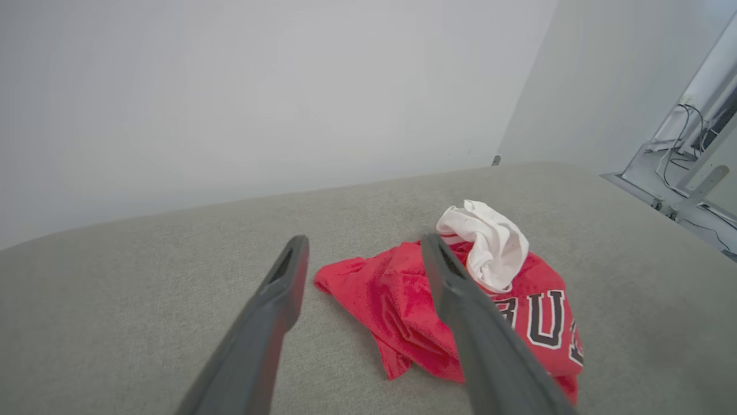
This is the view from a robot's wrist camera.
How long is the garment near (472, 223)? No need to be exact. 8 centimeters end to end.
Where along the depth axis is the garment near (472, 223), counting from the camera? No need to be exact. 26 centimeters.
